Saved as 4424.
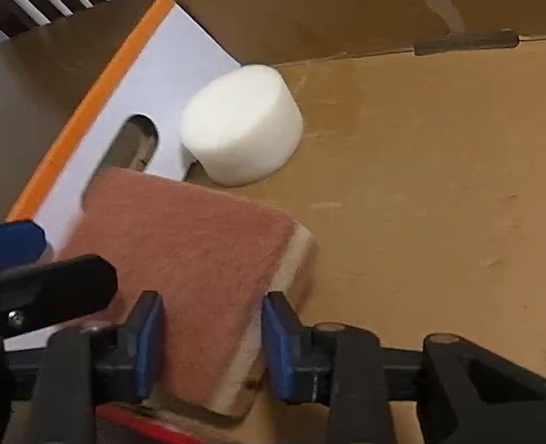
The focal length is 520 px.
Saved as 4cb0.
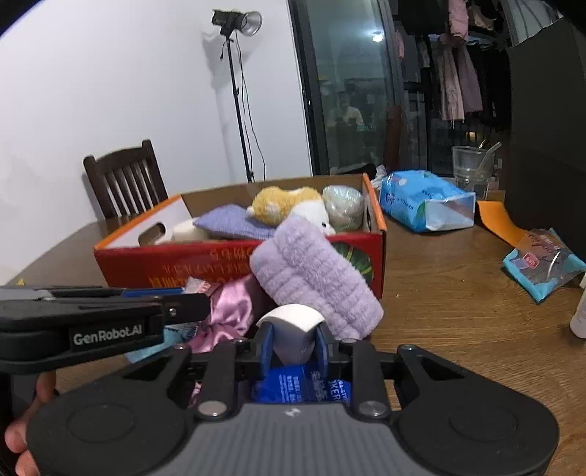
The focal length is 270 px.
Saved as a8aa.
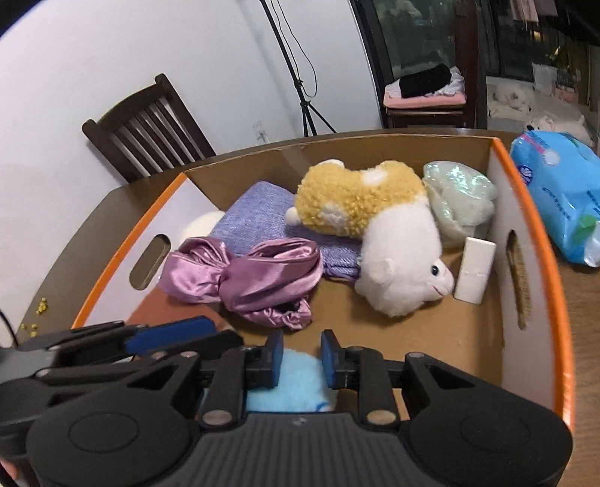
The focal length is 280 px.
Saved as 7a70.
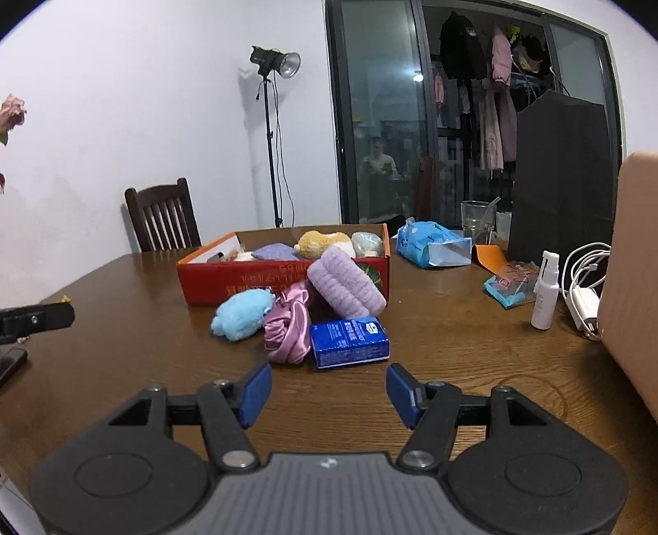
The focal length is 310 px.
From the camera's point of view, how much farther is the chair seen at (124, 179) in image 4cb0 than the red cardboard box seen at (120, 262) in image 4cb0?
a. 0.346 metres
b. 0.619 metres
b. 0.619 metres
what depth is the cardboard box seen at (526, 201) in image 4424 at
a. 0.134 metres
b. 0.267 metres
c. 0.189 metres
c. 0.189 metres
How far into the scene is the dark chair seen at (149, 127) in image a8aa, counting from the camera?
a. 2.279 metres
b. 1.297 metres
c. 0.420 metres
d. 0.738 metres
d. 0.738 metres
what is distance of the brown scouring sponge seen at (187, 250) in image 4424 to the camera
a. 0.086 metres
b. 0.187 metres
b. 0.187 metres
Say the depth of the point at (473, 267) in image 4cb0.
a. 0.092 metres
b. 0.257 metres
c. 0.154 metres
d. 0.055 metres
b. 0.257 metres
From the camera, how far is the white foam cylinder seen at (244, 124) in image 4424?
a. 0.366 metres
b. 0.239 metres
b. 0.239 metres
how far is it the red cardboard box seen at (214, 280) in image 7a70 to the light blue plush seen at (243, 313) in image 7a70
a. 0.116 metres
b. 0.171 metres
a. 0.116 metres
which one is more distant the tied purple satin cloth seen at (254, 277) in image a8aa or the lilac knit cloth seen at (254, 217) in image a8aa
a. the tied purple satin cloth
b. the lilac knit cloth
b. the lilac knit cloth
